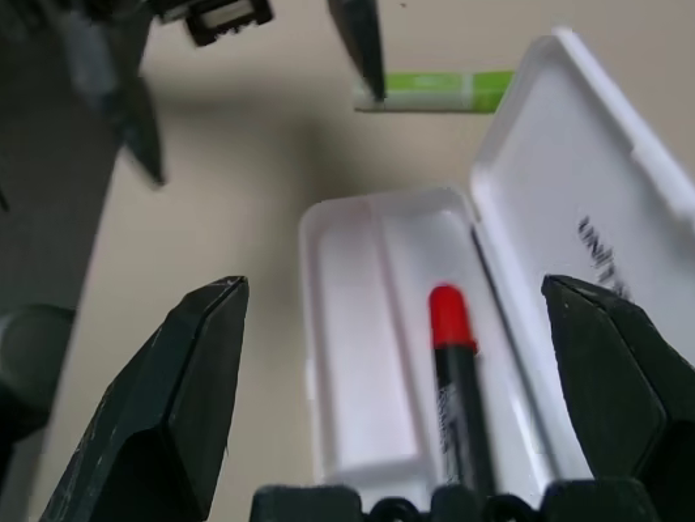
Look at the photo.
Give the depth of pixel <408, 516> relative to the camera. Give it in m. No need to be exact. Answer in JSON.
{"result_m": 0.06}
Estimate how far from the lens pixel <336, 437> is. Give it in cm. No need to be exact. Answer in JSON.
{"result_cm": 20}
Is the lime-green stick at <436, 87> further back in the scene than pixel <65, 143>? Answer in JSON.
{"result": false}
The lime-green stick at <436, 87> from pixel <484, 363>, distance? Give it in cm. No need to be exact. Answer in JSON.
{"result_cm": 19}
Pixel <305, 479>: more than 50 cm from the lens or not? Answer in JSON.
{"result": false}
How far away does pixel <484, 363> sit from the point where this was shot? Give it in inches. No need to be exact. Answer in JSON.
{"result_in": 8}
